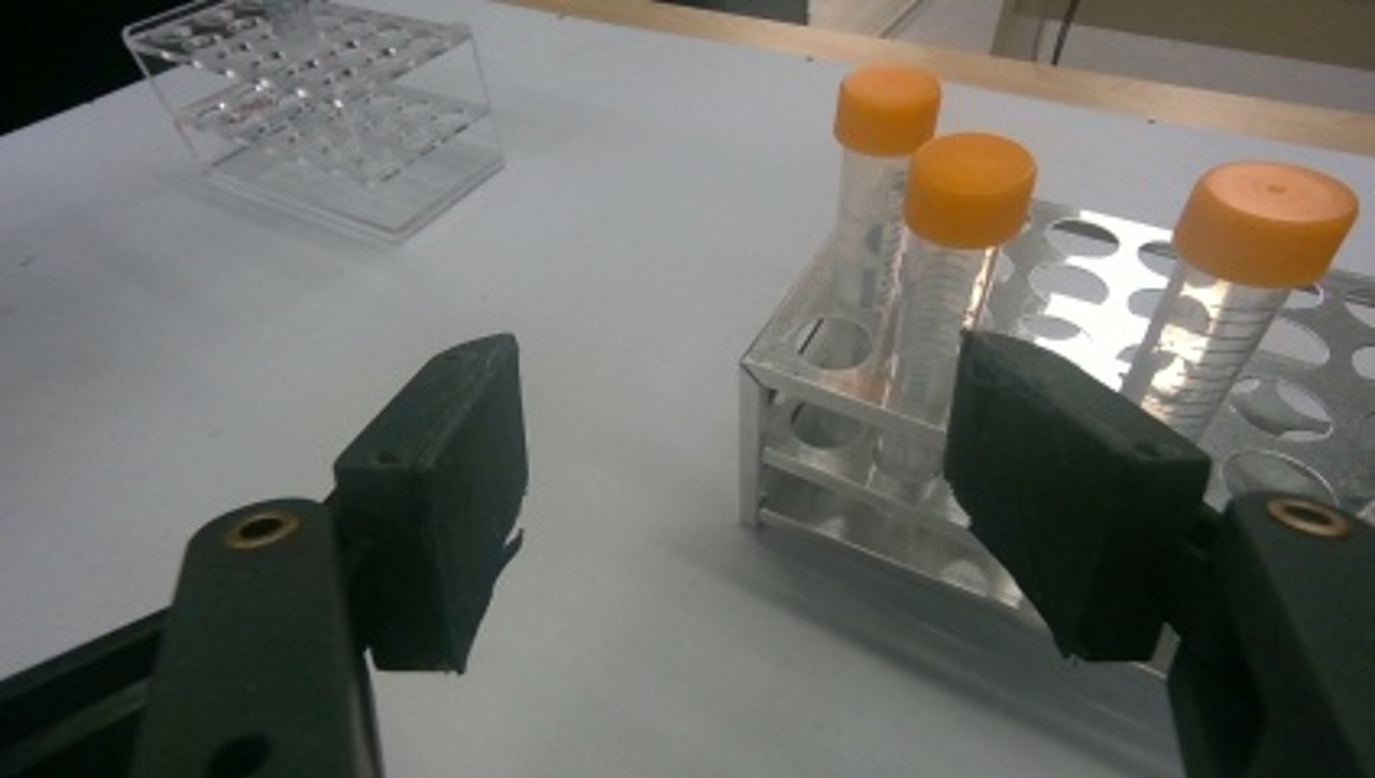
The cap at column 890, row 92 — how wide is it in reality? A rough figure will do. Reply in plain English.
I'd put it at 0.02m.
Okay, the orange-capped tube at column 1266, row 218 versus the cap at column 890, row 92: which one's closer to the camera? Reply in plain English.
Should be the orange-capped tube.
